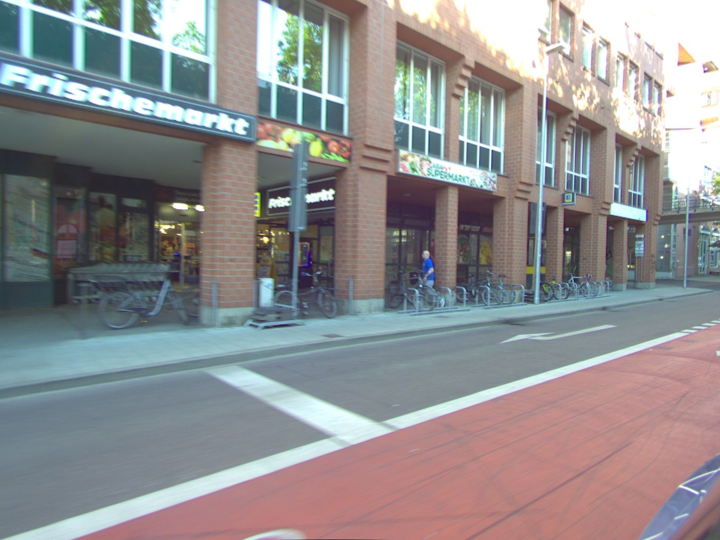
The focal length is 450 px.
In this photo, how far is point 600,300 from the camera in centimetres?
1775

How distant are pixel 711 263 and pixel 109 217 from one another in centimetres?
6049

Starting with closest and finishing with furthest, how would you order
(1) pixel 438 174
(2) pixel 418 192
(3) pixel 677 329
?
(3) pixel 677 329 < (1) pixel 438 174 < (2) pixel 418 192

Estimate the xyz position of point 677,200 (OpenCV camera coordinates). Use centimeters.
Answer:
(2949, -620, 4338)

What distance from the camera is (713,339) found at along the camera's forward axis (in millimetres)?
9660

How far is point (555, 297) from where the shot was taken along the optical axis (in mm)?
18080

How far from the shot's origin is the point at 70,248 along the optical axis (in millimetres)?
11365

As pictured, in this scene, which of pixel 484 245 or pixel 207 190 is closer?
pixel 207 190

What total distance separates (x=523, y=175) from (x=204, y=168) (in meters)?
11.4

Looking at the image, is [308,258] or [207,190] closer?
[207,190]

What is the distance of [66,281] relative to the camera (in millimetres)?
11316

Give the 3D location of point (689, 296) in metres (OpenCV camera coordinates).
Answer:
(15.41, 1.21, 21.94)

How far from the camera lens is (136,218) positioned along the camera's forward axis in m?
13.2

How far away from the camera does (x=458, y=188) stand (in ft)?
47.6

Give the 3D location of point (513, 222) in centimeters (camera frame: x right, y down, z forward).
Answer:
(548, -164, 1633)

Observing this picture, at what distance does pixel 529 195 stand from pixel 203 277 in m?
12.5

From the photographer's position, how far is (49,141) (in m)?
8.98

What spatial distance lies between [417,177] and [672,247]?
44556mm

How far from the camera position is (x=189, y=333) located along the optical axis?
26.5ft

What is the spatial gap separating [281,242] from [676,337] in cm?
1263

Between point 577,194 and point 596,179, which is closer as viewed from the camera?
point 577,194

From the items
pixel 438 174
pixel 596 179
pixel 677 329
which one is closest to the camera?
pixel 677 329

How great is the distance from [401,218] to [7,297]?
13207 mm
